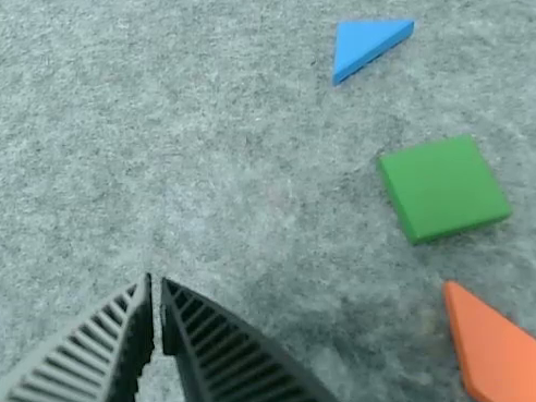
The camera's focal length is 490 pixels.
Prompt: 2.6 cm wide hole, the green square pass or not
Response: No

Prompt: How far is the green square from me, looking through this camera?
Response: 18.3 cm

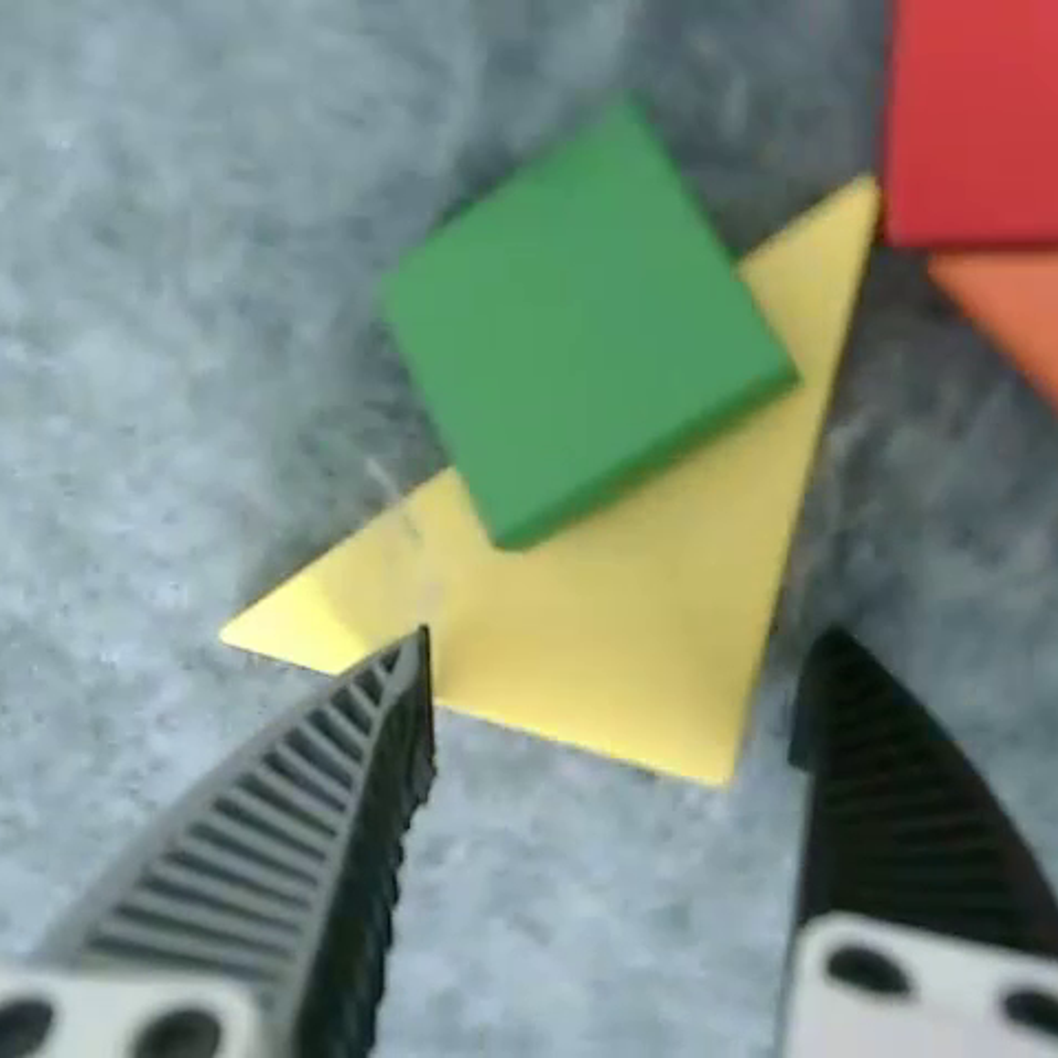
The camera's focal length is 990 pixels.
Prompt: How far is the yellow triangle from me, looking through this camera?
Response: 12.4 cm

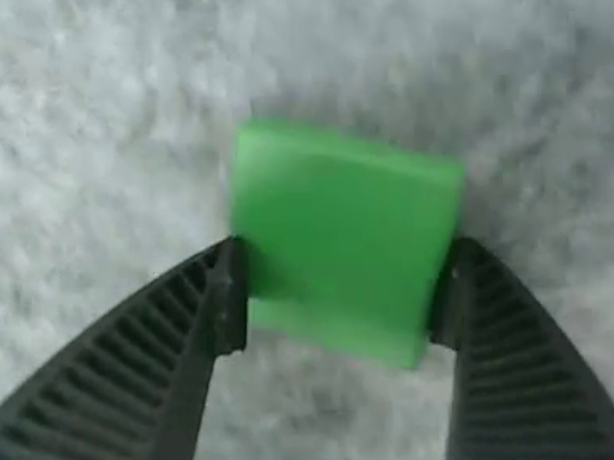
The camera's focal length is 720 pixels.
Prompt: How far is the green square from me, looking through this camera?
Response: 11.0 cm

